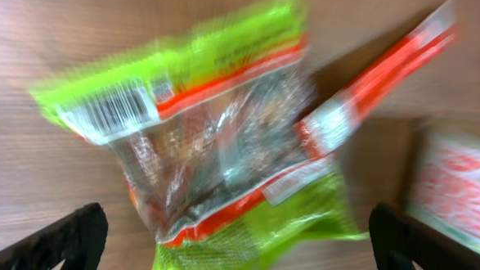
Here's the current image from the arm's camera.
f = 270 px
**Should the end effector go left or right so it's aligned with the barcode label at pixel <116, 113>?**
Left for the barcode label at pixel <116, 113>.

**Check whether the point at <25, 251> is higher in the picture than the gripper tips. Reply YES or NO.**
NO.

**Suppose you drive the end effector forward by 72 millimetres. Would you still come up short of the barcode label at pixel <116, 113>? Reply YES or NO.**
NO.

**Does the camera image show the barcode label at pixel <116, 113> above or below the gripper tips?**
In the camera image, the barcode label at pixel <116, 113> is above the gripper tips.

